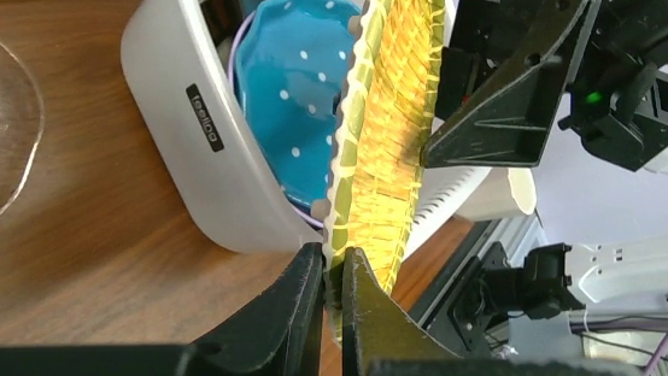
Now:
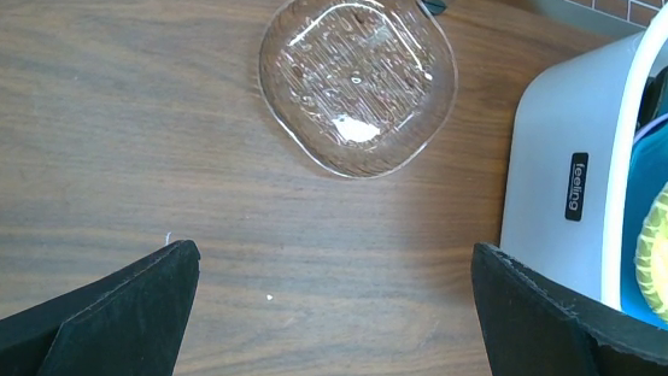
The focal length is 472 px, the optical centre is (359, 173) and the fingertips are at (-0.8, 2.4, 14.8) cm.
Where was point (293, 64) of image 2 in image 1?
out of view
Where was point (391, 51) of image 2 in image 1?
out of view
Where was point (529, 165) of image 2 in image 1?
[163, 120]
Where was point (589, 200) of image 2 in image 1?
[219, 125]
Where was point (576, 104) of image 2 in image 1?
[164, 41]
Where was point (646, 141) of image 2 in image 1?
[242, 48]
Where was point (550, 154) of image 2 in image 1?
[171, 101]
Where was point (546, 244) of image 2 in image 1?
[216, 182]
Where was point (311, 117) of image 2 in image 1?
out of view
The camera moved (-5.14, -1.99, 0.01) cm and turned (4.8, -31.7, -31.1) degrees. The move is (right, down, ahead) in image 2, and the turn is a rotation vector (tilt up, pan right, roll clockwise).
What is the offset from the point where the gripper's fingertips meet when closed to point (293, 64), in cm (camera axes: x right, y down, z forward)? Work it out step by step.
Match in image 1: out of view, so can't triangulate
Estimated depth ≈ 34.4 cm
Right of the camera = (x − centre x) × depth / focal length = (293 − 359) × 34.4 / 472 = -4.8 cm
Down from the camera = (y − centre y) × depth / focal length = (64 − 173) × 34.4 / 472 = -7.9 cm
Offset = (right, down, depth) − fingertips = (-4.8, -7.9, 34.4) − (-0.8, 2.4, 14.8) = (-4.0, -10.3, 19.6) cm
Between the fingers? no
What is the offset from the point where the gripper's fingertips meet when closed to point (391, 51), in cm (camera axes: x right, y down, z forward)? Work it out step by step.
Match in image 1: out of view, so can't triangulate
Estimated depth ≈ 37.0 cm
Right of the camera = (x − centre x) × depth / focal length = (391 − 359) × 37.0 / 472 = 2.5 cm
Down from the camera = (y − centre y) × depth / focal length = (51 − 173) × 37.0 / 472 = -9.6 cm
Offset = (right, down, depth) − fingertips = (2.5, -9.6, 37.0) − (-0.8, 2.4, 14.8) = (3.3, -12.0, 22.2) cm
Between the fingers? no
